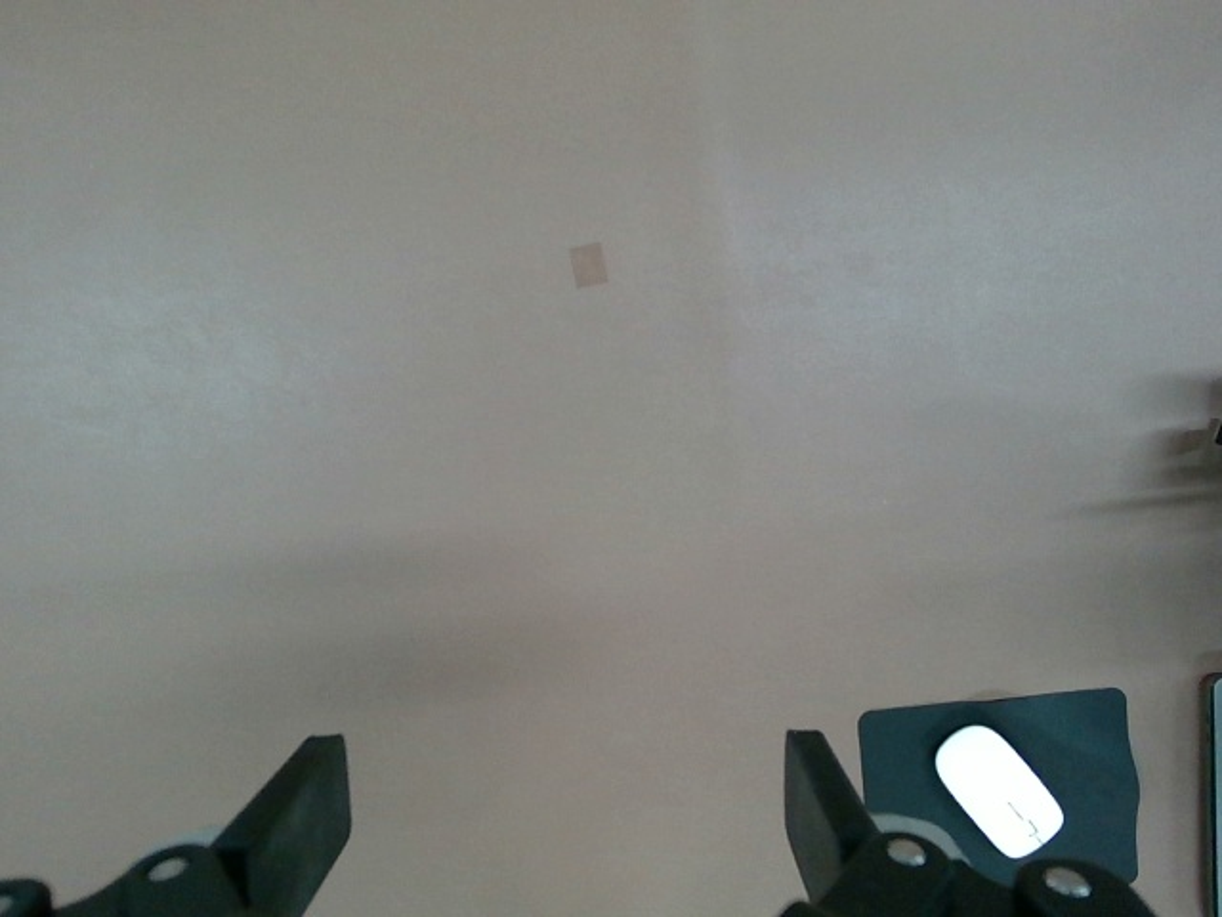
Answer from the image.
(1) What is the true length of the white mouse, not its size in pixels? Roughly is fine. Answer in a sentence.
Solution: It's about 11cm long.
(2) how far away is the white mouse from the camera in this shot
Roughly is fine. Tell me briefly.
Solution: Roughly 55cm from the viewpoint.
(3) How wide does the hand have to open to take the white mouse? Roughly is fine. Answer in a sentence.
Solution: I'd say 6cm.
